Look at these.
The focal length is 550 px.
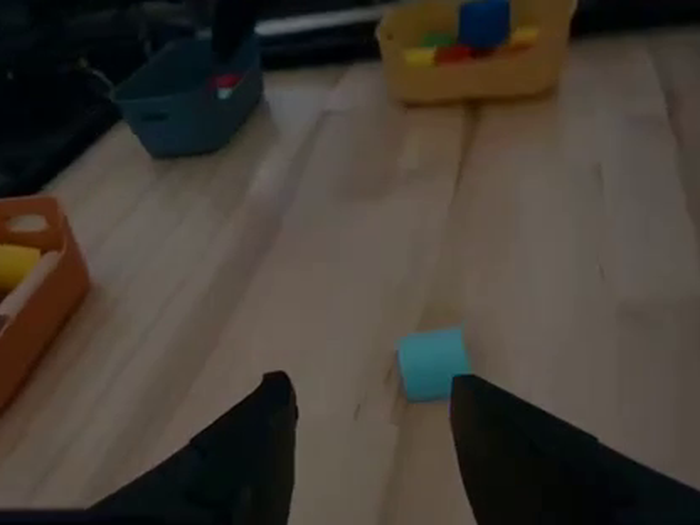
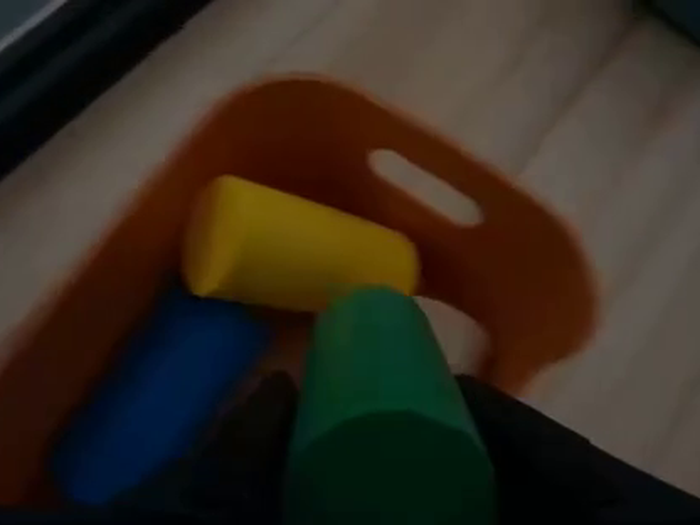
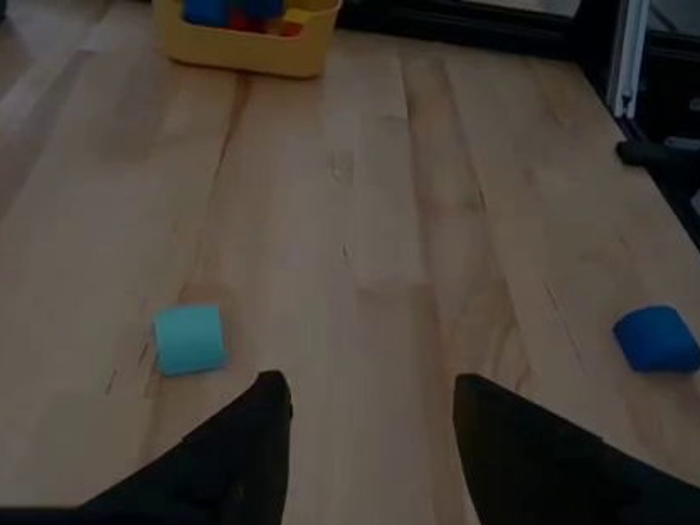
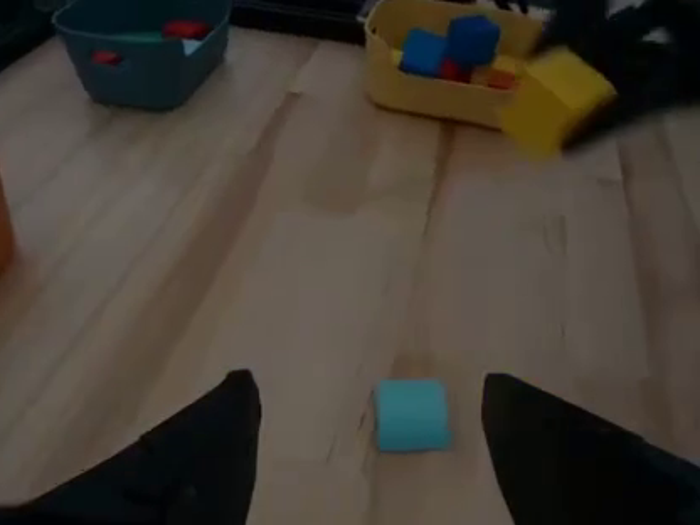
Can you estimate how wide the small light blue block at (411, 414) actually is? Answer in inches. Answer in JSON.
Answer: {"value_in": 1.3}
